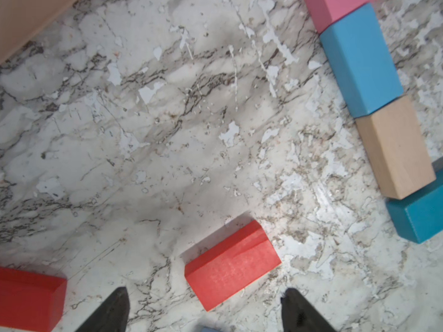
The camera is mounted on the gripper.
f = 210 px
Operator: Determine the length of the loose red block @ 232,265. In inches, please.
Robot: 2.4 inches
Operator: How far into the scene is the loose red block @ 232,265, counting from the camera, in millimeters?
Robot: 141 millimeters
